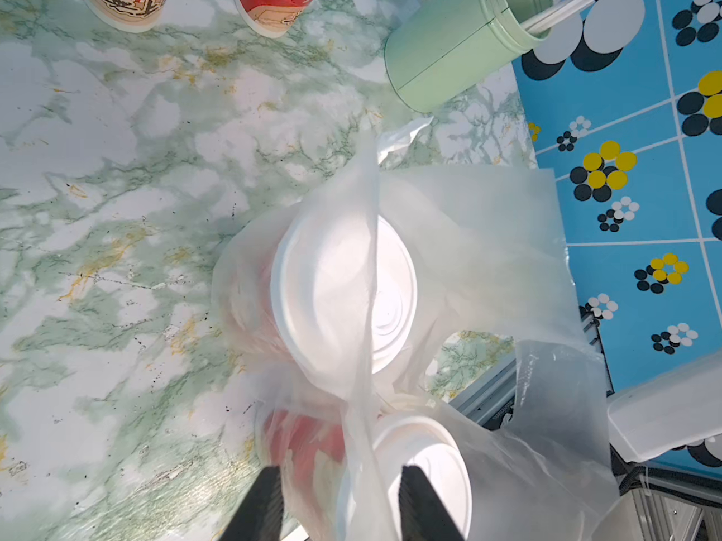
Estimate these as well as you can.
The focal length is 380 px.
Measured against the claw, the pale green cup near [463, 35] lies right.
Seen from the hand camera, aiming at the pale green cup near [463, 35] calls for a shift up.
